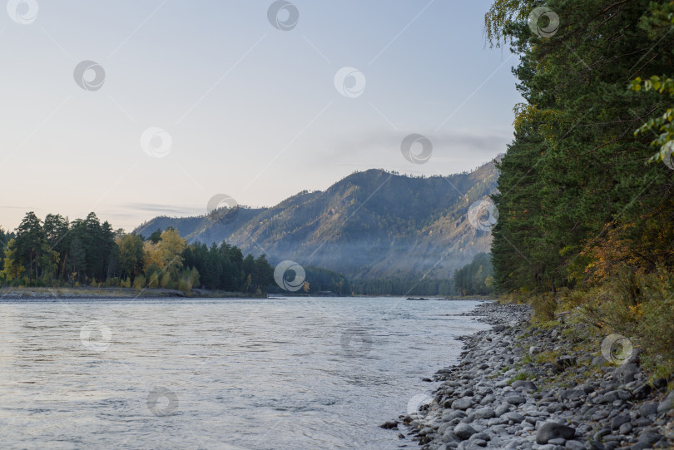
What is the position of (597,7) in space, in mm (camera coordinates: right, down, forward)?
(6447, -5405, 12523)

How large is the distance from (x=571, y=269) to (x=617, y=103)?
18718mm

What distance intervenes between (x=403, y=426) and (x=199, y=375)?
951 centimetres

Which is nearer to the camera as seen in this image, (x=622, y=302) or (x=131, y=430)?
(x=131, y=430)

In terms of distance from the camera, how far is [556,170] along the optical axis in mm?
17188

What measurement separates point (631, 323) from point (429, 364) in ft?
34.7

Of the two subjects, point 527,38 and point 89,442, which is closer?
point 89,442

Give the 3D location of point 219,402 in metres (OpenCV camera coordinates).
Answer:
(-3.41, 5.14, 14.64)

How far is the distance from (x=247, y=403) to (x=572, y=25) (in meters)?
13.8

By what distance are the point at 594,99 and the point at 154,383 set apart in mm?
16106

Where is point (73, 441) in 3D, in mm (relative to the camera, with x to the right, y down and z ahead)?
(-5654, 4645, 10844)

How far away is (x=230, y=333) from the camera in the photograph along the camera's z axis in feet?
120

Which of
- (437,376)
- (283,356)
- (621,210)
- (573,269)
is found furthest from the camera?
(573,269)

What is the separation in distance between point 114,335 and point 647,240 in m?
30.7

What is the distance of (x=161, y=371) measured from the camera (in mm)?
19562

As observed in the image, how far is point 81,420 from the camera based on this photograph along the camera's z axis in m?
12.5

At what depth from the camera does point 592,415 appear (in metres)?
9.28

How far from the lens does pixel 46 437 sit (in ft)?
36.3

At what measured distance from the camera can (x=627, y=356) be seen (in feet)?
37.4

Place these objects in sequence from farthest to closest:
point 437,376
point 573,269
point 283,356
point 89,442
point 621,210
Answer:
1. point 573,269
2. point 283,356
3. point 437,376
4. point 621,210
5. point 89,442

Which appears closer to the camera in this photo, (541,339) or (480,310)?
(541,339)

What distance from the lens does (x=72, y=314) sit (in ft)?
183

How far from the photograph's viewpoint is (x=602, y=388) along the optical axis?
10586 mm
